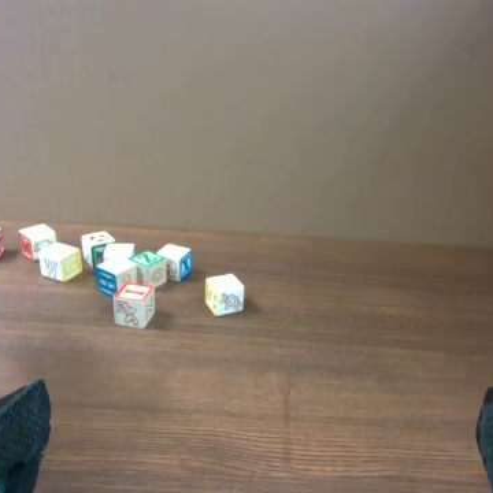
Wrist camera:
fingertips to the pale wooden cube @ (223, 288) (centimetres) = 34.8
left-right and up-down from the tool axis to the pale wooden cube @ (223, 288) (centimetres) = 4.2 left, 15.0 down
